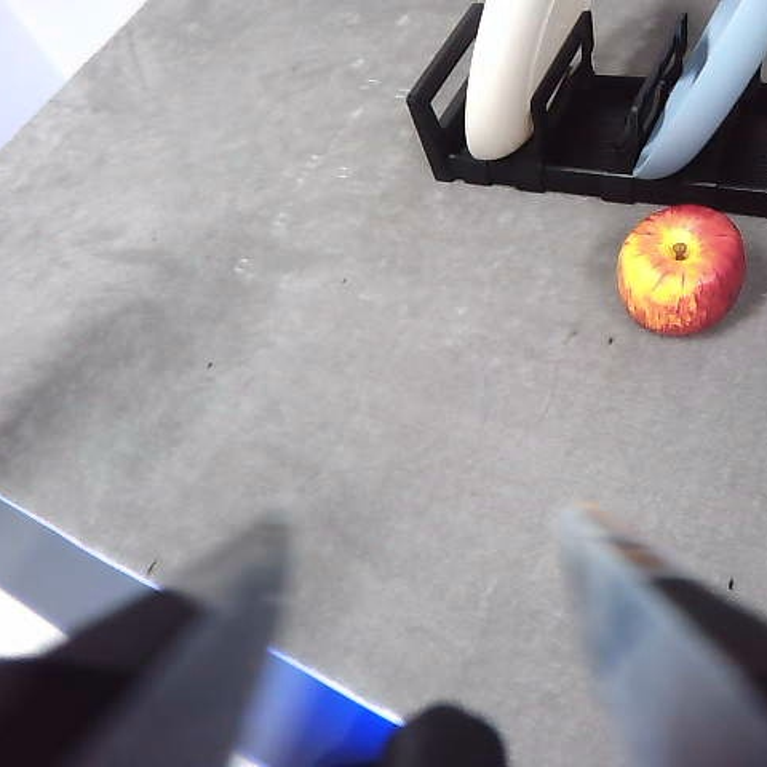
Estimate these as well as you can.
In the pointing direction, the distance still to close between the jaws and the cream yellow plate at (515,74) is 37.4 centimeters.
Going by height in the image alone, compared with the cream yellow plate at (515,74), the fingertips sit lower.
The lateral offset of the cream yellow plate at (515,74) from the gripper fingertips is 5.2 centimeters right.
